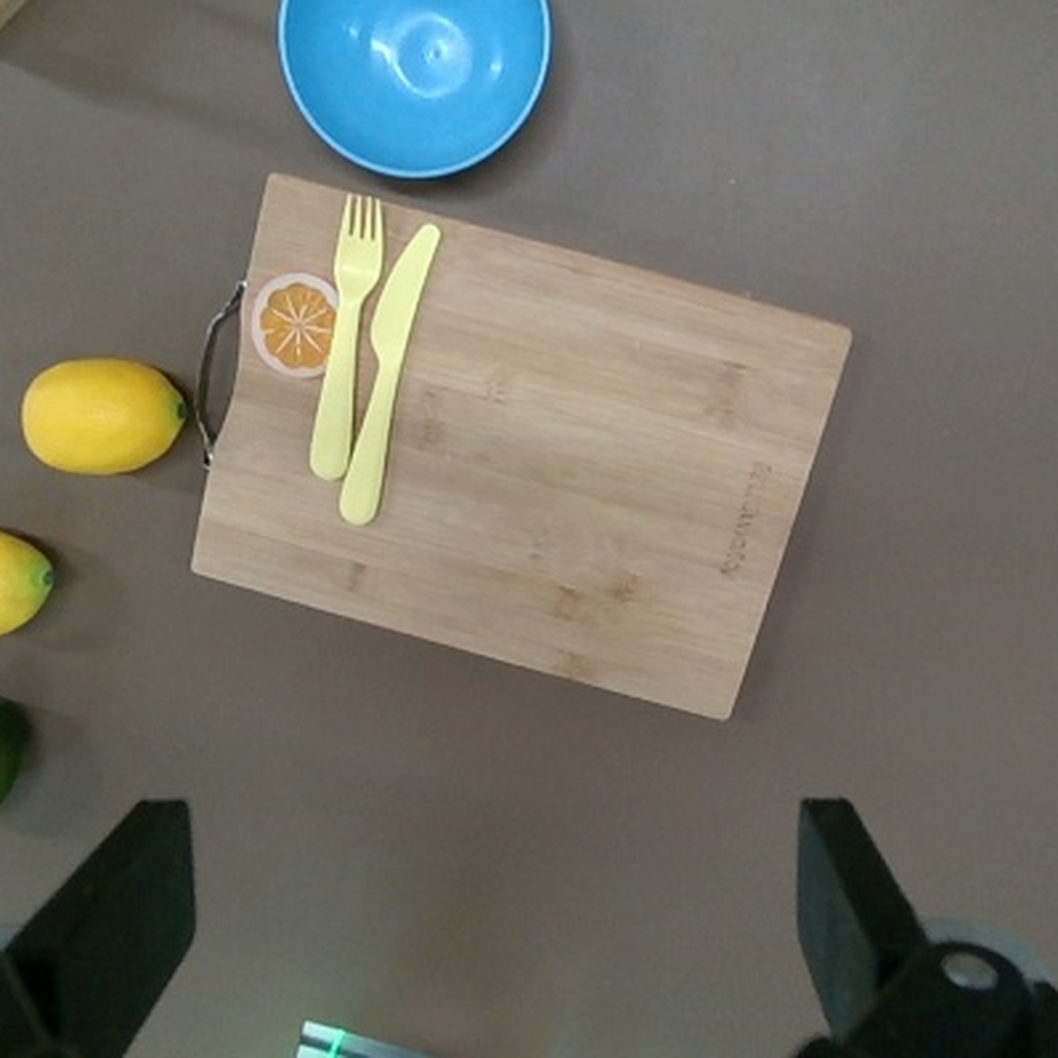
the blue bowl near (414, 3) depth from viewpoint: 53.6cm
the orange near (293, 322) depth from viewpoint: 57.0cm
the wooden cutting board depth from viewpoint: 57.3cm
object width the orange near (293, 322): 4.7cm
